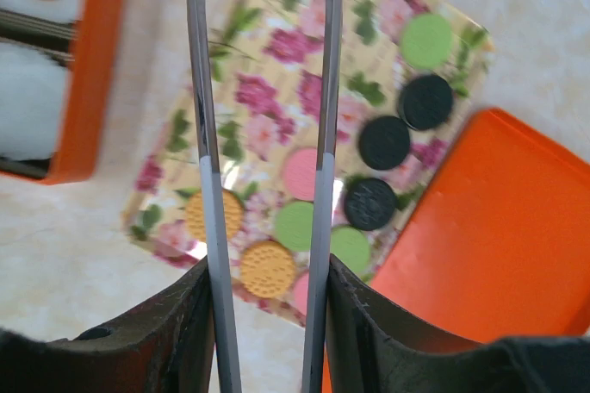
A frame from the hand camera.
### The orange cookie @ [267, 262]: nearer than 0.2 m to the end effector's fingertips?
yes

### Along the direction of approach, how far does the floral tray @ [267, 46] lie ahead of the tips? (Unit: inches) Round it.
Something like 9 in.

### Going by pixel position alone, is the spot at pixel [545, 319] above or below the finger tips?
In the image, the spot at pixel [545, 319] is below the finger tips.

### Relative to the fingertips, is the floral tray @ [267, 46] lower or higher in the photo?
In the photo, the floral tray @ [267, 46] appears higher than the fingertips.

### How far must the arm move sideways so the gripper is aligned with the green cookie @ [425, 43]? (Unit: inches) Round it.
I'd say 5 in to the right.

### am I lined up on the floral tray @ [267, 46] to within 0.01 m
no

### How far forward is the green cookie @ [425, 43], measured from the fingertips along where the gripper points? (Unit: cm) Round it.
23 cm in the pointing direction.

